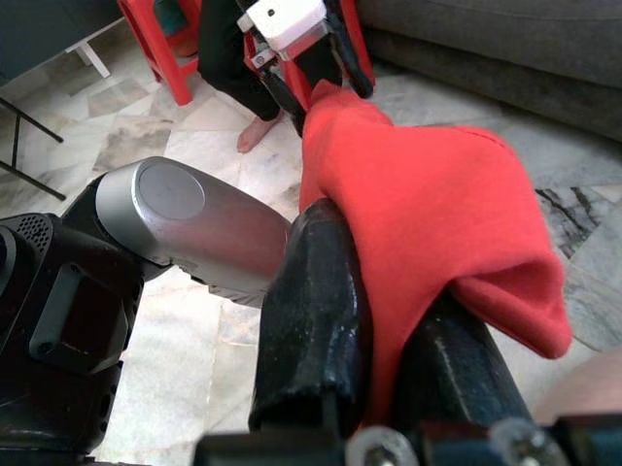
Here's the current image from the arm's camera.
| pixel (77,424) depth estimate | 7 inches |
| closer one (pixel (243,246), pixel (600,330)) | pixel (243,246) |
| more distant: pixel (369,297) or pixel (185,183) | pixel (185,183) |
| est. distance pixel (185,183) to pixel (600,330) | 33 inches |
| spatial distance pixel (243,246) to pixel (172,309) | 30 inches |
